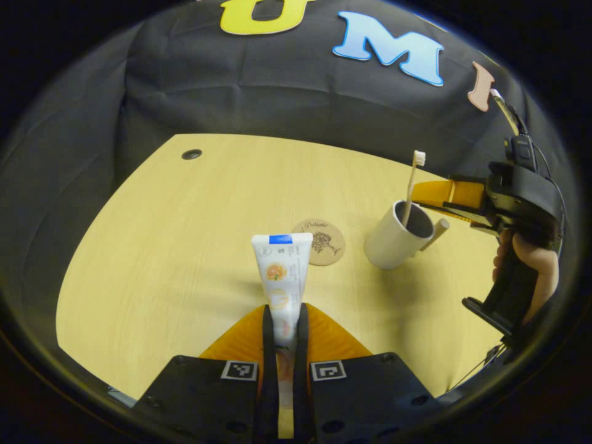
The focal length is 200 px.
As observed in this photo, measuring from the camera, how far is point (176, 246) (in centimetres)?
33.7

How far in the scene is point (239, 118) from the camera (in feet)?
2.356

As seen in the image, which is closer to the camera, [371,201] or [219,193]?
[219,193]

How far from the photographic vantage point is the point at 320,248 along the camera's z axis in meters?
0.393

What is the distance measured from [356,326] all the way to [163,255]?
0.392 meters

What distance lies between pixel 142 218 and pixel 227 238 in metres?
0.225

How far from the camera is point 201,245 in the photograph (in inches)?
13.86

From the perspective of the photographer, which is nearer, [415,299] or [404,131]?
[415,299]

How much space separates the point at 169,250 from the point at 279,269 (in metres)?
0.324

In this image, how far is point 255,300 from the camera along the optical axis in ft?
0.995

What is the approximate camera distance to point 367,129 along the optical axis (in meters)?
0.723

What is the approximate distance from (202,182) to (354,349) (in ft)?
1.692

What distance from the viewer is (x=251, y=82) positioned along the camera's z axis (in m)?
0.590

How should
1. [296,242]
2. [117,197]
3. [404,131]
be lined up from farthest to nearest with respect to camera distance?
[404,131]
[117,197]
[296,242]

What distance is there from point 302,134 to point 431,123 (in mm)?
614

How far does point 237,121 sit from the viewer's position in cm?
72.7

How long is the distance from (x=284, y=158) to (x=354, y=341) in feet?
1.967

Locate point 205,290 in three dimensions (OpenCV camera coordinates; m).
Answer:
(-0.156, 0.135, 0.295)

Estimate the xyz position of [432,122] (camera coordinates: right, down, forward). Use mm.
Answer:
(629, -513, 623)

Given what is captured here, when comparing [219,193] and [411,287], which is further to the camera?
[219,193]

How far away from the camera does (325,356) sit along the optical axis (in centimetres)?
7.4

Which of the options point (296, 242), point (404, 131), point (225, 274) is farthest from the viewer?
point (404, 131)

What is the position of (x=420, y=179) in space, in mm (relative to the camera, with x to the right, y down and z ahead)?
(525, -204, 690)
